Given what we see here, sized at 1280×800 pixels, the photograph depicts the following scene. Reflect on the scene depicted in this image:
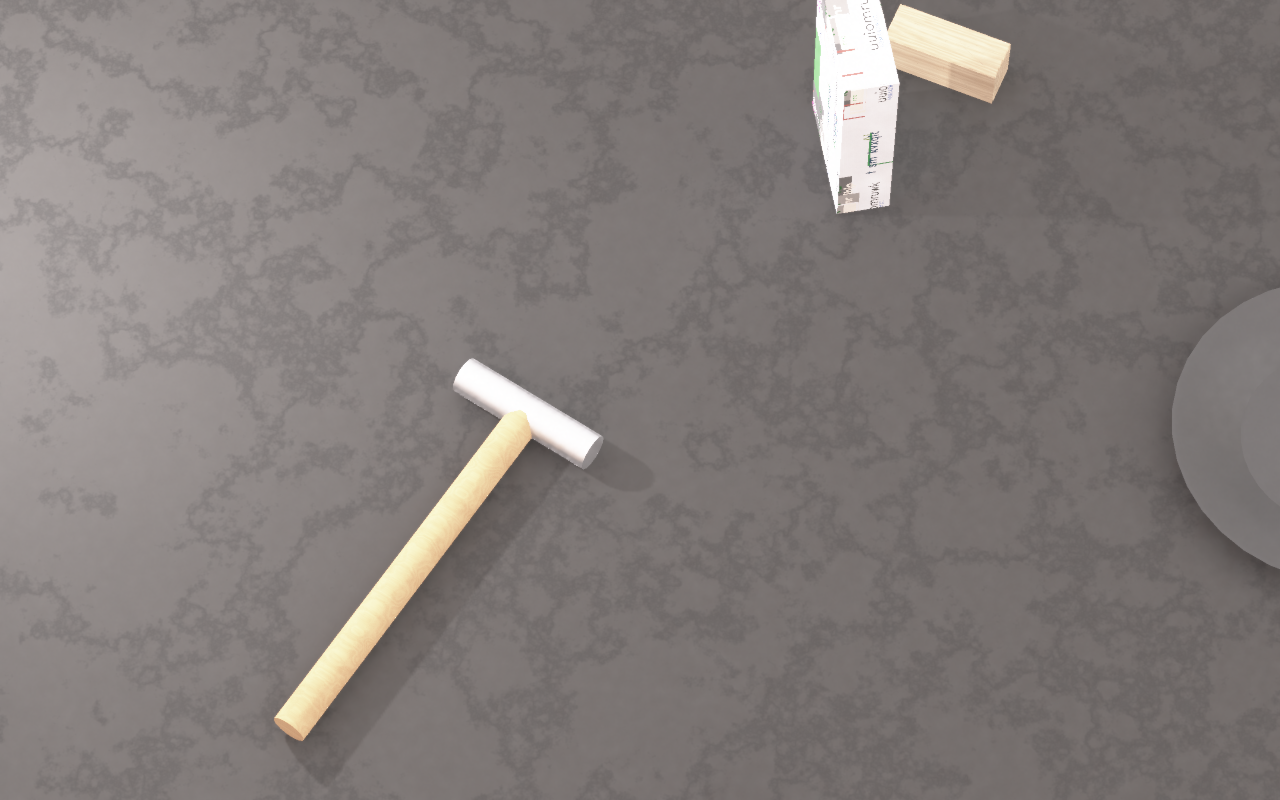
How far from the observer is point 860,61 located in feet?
9.583

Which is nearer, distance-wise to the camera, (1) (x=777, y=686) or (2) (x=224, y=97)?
(1) (x=777, y=686)

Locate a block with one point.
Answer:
(948, 53)

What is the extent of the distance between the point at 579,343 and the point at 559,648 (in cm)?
23.5

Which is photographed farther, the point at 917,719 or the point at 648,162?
the point at 648,162

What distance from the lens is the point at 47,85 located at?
3124mm

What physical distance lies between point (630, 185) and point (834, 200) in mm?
148

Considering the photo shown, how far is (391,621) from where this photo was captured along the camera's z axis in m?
2.918

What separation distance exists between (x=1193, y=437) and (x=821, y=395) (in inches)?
10.32

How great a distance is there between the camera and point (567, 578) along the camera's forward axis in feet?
9.664

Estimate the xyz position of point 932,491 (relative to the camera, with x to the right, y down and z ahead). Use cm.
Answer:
(20.4, 6.4, 297.1)

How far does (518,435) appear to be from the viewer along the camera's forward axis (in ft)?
9.739

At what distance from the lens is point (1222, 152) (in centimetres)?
308.7

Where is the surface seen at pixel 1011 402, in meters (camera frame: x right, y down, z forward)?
(0.262, 0.002, 3.001)

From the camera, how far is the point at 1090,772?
2878 mm

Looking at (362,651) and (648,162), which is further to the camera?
(648,162)

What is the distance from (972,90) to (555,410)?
1.315 feet

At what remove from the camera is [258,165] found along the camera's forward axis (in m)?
3.093
